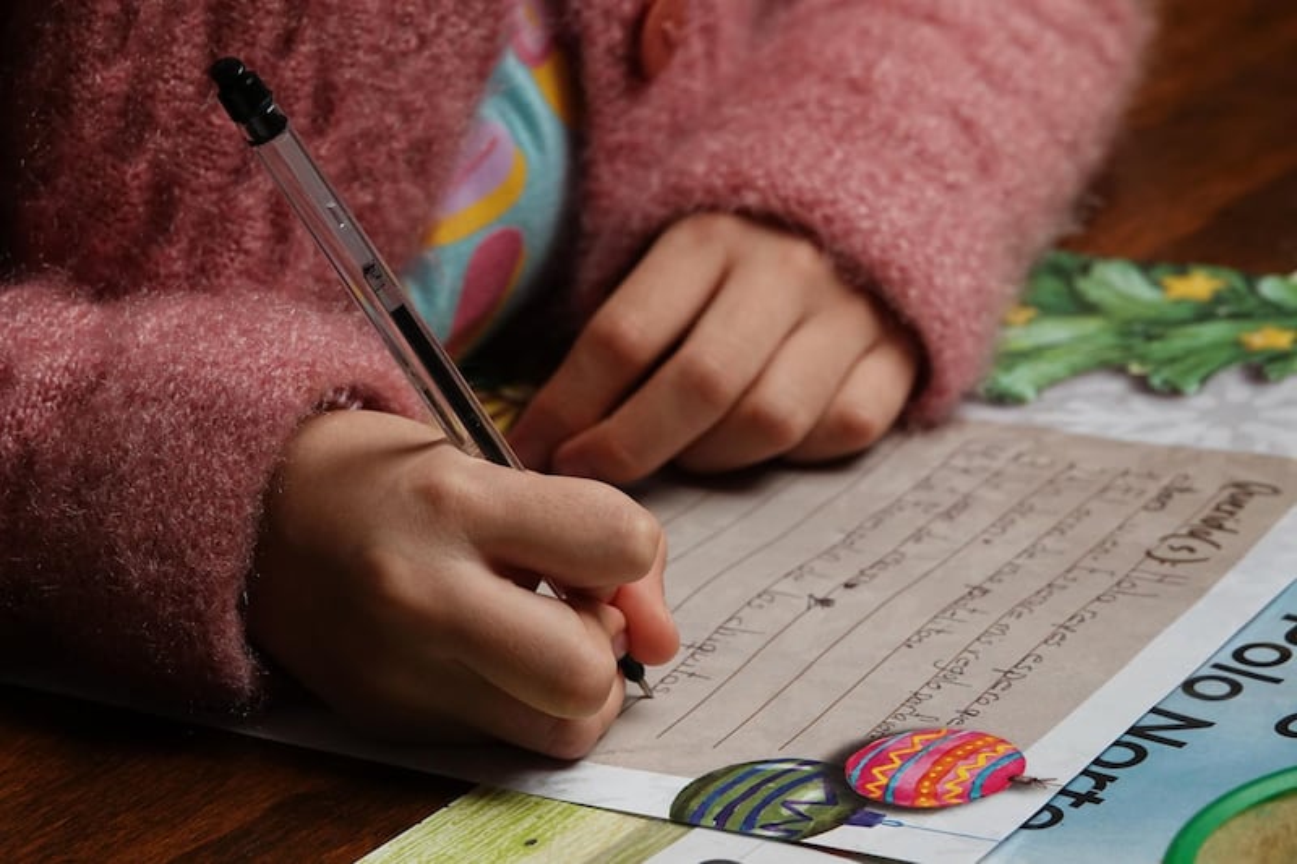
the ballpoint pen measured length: 14 centimetres.
